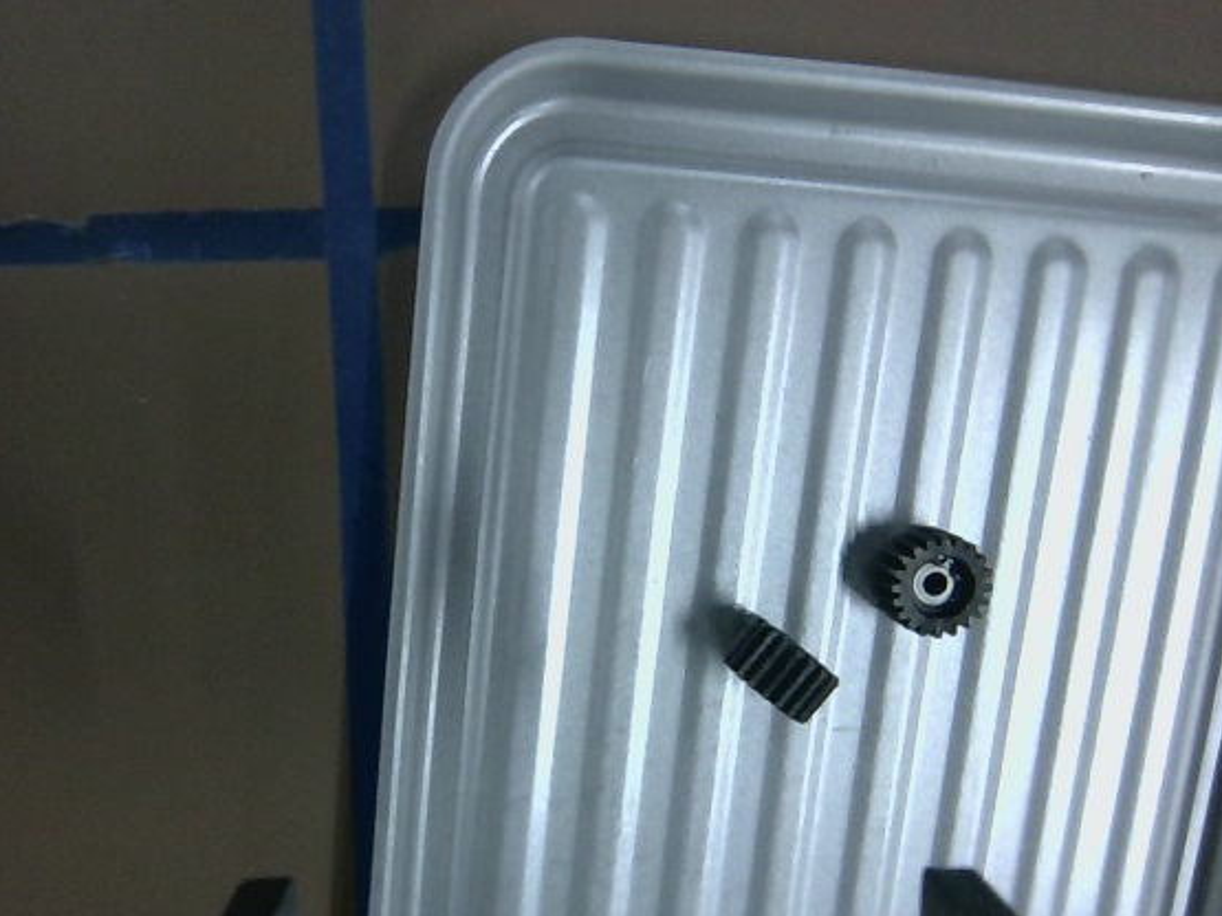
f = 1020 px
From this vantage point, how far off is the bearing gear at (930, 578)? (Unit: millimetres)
215 millimetres
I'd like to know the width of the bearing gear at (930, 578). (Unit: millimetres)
24 millimetres
